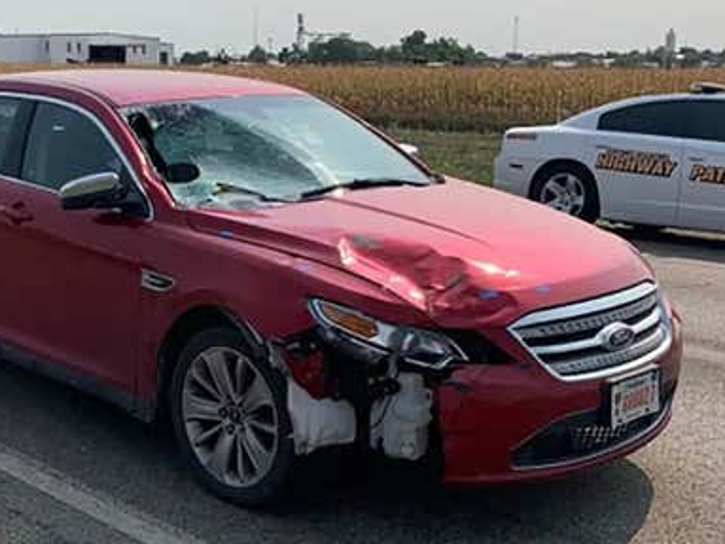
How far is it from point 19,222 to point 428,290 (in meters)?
2.15

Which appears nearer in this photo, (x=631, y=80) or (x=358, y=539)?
(x=358, y=539)

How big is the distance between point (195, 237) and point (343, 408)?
920 mm

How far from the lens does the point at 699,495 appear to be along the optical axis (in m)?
4.20

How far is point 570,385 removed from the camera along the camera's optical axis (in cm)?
364

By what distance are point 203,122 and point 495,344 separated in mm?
1902

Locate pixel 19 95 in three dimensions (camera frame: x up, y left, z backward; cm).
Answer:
(85, 166, -523)

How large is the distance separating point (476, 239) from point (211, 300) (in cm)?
101

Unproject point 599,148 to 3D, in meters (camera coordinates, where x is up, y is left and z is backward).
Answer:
(1.22, -2.34, -10.76)

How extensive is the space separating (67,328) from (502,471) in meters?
2.05

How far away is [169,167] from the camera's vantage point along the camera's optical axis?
4509mm

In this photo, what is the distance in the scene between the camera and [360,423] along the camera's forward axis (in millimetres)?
3727

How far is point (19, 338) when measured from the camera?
494 cm

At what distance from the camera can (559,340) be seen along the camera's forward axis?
3697 mm

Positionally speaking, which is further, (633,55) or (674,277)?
(633,55)

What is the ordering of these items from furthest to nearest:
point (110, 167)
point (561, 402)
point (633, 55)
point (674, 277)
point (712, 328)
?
1. point (633, 55)
2. point (674, 277)
3. point (712, 328)
4. point (110, 167)
5. point (561, 402)

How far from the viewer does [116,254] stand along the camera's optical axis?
4366 mm

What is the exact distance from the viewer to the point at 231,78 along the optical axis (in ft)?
18.2

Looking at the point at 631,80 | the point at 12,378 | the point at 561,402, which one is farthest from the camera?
the point at 631,80

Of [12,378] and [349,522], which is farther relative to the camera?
[12,378]

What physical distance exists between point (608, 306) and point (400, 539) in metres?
1.10

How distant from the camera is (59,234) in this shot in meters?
4.63

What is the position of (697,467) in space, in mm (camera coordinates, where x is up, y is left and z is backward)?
(-802, -1377, -4489)
